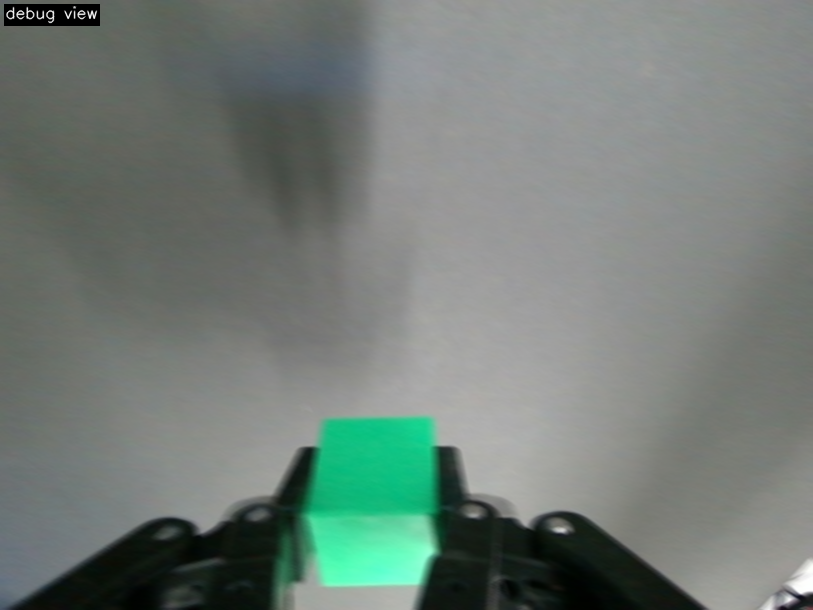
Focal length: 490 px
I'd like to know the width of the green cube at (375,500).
About 0.034 m.

